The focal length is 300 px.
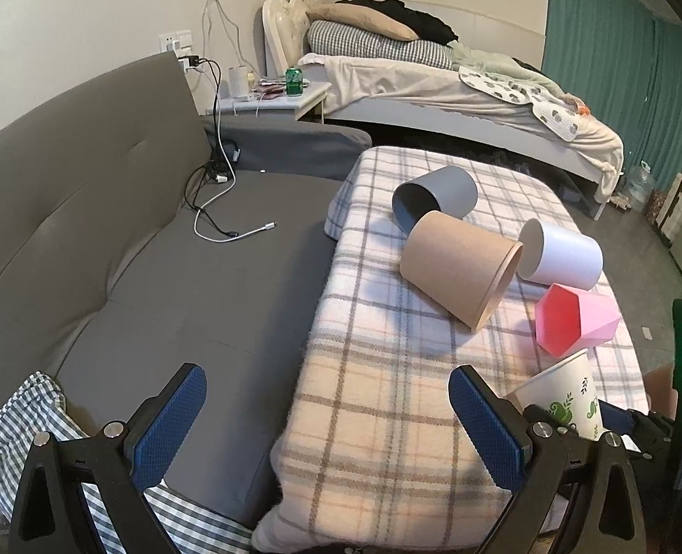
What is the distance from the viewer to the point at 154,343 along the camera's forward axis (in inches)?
17.68

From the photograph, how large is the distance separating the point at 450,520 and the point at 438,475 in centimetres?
3.7

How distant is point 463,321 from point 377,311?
77 millimetres

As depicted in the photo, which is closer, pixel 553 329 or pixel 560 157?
pixel 553 329

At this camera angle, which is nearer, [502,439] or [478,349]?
[502,439]

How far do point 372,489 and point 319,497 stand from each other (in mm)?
36

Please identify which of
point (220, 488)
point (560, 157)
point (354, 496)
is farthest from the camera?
point (560, 157)

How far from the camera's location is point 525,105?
110.3 cm

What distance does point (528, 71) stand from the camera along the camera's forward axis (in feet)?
4.224

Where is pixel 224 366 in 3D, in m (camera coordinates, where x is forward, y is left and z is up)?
(0.436, 0.187, -0.145)

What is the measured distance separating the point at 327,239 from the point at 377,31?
1.410 meters

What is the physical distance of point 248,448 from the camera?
35.7 cm

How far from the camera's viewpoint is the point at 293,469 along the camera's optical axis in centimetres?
16.9

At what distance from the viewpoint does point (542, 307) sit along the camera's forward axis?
24.2cm

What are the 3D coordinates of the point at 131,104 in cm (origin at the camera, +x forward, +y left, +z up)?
(49.5, 50.0, 42.5)

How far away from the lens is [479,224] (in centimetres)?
36.7

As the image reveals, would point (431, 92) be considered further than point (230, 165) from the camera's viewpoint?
Yes

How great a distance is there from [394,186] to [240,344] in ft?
1.157

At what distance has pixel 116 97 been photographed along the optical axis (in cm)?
44.5

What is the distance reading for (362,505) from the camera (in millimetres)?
153

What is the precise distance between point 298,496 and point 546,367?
240 mm

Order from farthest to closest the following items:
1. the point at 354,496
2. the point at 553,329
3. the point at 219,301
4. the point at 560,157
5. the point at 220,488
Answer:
the point at 560,157, the point at 219,301, the point at 220,488, the point at 553,329, the point at 354,496

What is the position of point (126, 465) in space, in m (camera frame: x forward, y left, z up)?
(0.049, 0.055, -0.049)
